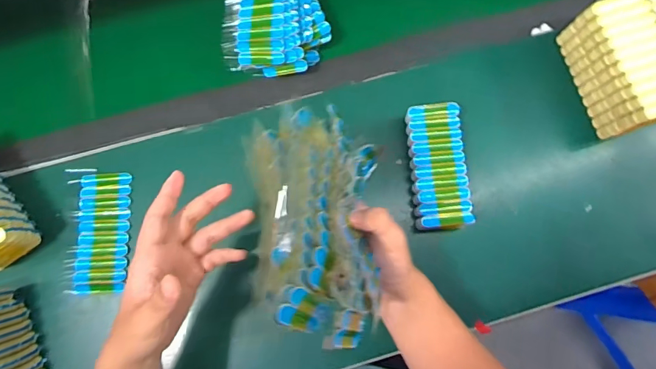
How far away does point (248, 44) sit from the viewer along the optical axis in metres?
0.547

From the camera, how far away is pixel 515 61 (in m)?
0.611

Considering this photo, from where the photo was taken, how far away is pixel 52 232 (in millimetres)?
545

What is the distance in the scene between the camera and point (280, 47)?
0.538m

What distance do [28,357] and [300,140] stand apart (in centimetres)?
41.7

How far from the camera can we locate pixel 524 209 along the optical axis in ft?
1.911

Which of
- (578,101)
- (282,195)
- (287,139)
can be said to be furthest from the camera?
(578,101)

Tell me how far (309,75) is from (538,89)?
32.7 cm

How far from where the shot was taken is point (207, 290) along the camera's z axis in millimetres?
532

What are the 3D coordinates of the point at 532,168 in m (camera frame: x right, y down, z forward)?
(0.285, -0.022, 0.594)

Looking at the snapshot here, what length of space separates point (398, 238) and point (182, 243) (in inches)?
8.03

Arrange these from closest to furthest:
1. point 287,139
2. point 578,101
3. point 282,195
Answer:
1. point 282,195
2. point 287,139
3. point 578,101

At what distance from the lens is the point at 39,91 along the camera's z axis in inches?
24.53

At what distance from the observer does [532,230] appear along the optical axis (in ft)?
1.886

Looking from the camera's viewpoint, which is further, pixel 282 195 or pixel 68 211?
pixel 68 211

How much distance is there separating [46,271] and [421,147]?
1.633 feet

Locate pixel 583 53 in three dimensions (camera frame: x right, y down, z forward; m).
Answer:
(0.336, -0.173, 0.560)

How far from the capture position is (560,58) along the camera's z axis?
1.963ft

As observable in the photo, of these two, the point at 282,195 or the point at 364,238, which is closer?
the point at 282,195

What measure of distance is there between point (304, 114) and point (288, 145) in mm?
36

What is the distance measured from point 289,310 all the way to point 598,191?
0.470m

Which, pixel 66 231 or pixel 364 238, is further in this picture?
pixel 66 231

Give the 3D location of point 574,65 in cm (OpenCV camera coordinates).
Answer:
(33.6, -16.2, 58.1)
